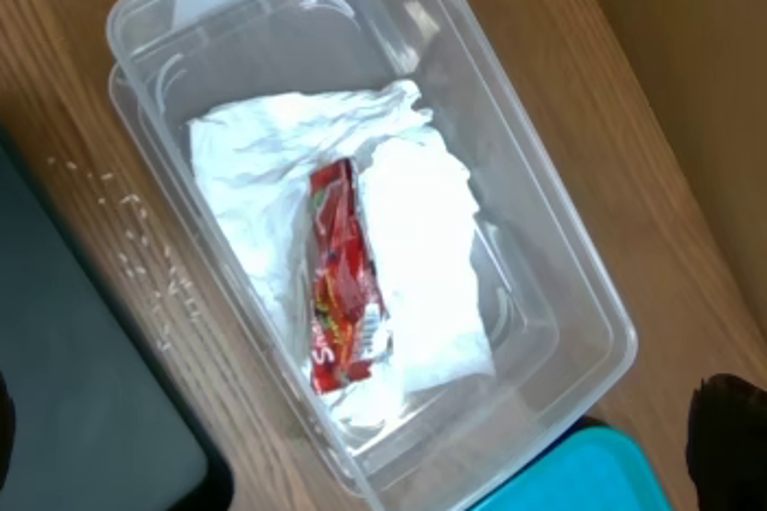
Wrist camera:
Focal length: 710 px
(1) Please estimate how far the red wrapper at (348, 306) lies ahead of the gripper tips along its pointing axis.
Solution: Approx. 26.1 cm
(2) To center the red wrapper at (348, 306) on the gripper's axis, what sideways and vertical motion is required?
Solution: 0.4 cm left, then 19.0 cm down
